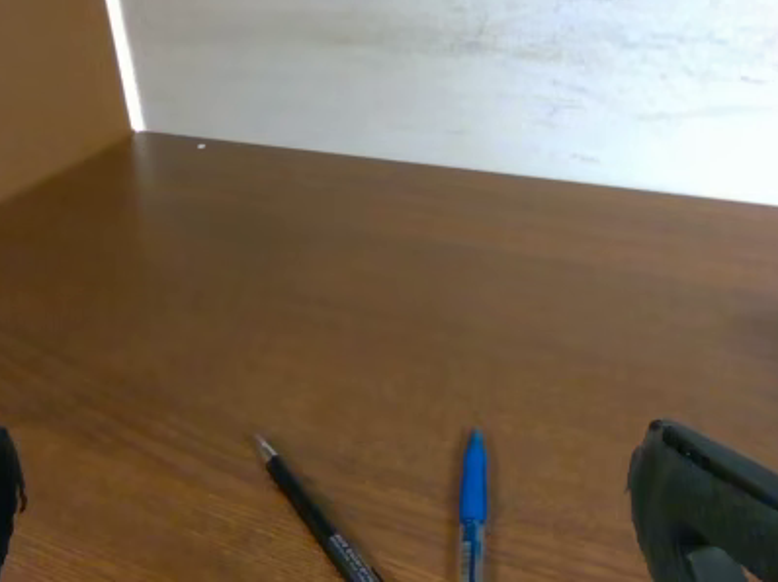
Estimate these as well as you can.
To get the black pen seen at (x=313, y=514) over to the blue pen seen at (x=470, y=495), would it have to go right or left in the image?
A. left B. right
B
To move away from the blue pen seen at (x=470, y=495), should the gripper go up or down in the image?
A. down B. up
B
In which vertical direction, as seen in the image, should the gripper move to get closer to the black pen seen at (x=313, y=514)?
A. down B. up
A
